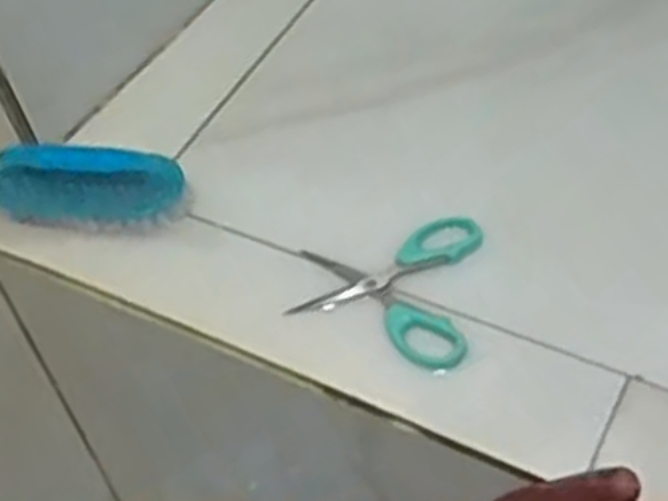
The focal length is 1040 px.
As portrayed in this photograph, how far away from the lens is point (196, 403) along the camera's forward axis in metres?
0.93

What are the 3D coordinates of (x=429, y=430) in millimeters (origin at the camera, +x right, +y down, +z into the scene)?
(51, 95, 553)

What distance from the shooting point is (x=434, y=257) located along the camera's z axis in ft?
2.00

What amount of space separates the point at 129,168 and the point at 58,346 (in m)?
0.30

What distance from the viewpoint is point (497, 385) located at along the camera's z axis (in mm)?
560

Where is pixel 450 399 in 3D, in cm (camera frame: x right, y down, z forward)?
(6.3, 8.0, 55.8)

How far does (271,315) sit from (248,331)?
1.7cm

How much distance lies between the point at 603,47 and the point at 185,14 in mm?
313

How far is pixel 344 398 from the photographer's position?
1.879 feet

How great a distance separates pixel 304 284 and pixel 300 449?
1.197 ft

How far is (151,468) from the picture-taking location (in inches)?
36.23

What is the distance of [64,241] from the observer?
0.67 metres

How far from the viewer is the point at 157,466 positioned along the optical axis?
3.027ft

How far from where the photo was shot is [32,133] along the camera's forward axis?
0.69 metres

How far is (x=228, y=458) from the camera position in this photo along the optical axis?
3.076 feet

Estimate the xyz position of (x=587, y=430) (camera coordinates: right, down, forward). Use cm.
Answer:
(13.2, 9.4, 53.7)
